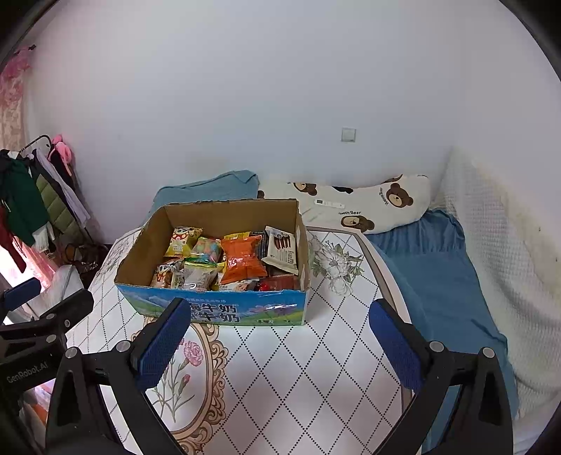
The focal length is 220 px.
Which lies at a shorter distance from the camera: the bear pillow near (x=354, y=206) or the box near (x=245, y=310)? Answer in a sentence.
=> That would be the box.
From this vantage point, how far off is the spot at (x=157, y=154)? Tell me briefly.
=> Around 104.2 cm.
Depth of the spot at (x=462, y=259) from the viewer? Tell me briefly.
=> Estimated at 78.4 cm.
